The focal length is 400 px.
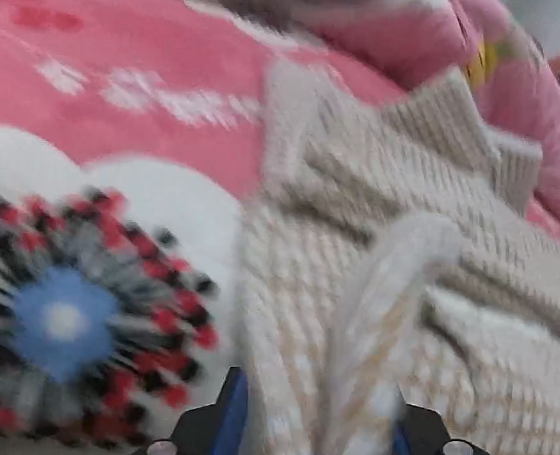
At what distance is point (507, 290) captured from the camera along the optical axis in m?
0.272

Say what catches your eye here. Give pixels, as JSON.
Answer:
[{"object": "sweater", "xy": [411, 284]}]

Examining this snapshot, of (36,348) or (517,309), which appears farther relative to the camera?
(517,309)

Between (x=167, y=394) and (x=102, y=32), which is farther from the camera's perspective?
(x=102, y=32)

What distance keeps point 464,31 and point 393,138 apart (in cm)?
46.0

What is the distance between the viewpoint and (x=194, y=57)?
0.341 meters

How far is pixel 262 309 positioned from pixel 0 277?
0.360 feet

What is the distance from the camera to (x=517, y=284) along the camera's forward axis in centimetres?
27.6

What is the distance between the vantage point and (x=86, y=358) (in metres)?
0.133

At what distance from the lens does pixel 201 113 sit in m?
0.276

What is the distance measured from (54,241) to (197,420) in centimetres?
10.7

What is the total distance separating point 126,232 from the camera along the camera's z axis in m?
0.171

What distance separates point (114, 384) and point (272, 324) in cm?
6.8

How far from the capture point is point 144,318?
150 mm

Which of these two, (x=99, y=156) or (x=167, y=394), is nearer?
(x=167, y=394)

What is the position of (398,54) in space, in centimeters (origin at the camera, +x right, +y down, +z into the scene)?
(20.7, -32.3, 65.1)

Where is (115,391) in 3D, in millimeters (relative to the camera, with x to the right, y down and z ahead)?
(-65, 61, 133)

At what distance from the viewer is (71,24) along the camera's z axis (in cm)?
29.6
